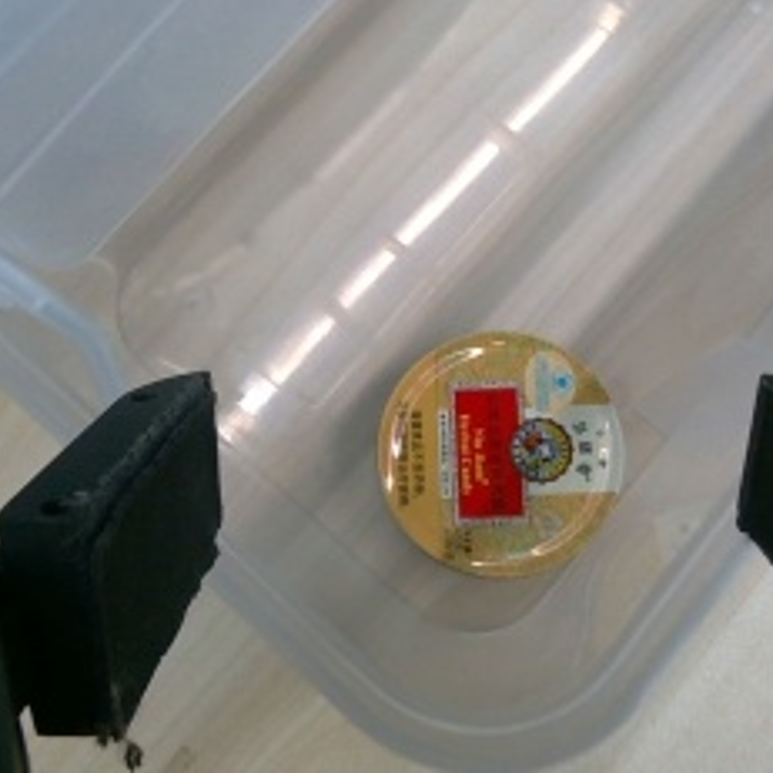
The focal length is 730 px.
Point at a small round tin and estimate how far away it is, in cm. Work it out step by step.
Position in the image: (503, 453)
Edge pixels: (500, 332), (500, 577)
Size in the image = 577 − 332 = 245 px
Actual size ≈ 6.9 cm
Distance = focal length × actual size ÷ size in the image = 730 × 6.9 ÷ 245 = 20.6 cm
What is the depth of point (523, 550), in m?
0.201
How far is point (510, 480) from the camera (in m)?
0.204
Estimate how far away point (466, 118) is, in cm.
25.4
